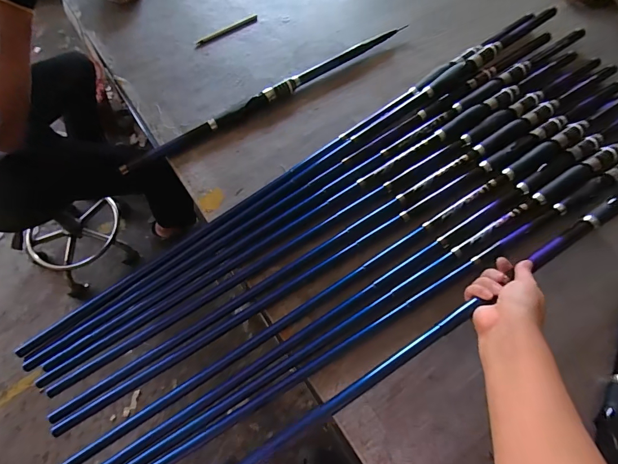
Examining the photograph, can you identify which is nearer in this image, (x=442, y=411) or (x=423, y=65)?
(x=442, y=411)

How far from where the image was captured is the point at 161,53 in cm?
71.6

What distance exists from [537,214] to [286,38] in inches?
22.36

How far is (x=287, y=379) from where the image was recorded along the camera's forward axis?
1.597 feet

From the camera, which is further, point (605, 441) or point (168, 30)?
point (168, 30)

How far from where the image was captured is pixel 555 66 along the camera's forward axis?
2.352ft

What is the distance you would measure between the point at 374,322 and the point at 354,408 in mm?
114

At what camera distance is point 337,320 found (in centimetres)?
51.9

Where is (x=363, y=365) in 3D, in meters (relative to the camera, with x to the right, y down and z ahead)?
(0.070, 0.175, 0.496)

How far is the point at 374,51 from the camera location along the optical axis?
0.750 meters

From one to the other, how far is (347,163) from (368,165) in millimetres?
33

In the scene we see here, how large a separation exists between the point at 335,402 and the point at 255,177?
36.1 cm

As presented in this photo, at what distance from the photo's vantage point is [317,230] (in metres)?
0.575

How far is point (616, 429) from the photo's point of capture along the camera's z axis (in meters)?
0.458

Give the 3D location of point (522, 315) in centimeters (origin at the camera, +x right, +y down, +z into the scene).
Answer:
(21.6, 8.5, 39.6)

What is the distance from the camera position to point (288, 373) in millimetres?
489

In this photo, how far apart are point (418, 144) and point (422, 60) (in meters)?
0.232

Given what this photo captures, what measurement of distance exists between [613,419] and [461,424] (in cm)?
17.1

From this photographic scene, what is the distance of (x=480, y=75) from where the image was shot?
69.1 cm

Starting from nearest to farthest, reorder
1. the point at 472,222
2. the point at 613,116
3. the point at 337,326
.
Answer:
the point at 337,326 < the point at 472,222 < the point at 613,116

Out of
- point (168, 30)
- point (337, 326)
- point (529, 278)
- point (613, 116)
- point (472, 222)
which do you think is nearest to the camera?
point (529, 278)

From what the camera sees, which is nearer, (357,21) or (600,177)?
(600,177)

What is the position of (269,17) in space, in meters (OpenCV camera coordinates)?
(-0.086, -0.459, 0.793)
